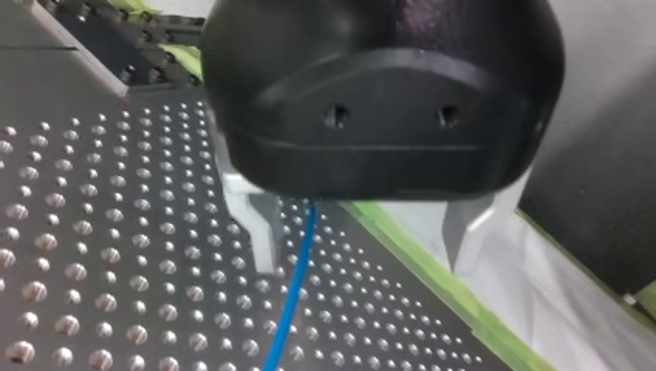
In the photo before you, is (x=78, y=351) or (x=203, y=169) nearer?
(x=78, y=351)

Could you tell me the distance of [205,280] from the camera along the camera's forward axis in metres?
0.243

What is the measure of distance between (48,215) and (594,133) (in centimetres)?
92.7

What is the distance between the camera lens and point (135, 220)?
242mm

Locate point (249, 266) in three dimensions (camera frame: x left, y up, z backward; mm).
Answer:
(48, -38, -268)

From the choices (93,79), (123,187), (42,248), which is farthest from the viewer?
(93,79)

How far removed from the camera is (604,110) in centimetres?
86.7

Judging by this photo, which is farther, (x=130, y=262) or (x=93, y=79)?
(x=93, y=79)

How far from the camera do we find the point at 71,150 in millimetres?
250

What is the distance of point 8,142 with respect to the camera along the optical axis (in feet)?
0.749

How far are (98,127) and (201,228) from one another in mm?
84

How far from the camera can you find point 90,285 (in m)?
0.205

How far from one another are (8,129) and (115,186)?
0.057m

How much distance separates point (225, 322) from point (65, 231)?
0.085m

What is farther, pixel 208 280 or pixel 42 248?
pixel 208 280

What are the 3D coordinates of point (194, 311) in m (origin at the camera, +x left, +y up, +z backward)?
(0.067, -0.054, -0.227)

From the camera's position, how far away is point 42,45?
291 millimetres

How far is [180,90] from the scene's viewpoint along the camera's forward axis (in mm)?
347

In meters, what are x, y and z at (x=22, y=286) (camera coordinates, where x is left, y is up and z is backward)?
(0.124, -0.034, -0.187)

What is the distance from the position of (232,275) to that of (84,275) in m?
0.074

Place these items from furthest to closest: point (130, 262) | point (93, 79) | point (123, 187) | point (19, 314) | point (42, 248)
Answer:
point (93, 79) → point (123, 187) → point (130, 262) → point (42, 248) → point (19, 314)

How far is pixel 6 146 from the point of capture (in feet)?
0.748

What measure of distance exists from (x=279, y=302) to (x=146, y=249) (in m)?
0.076
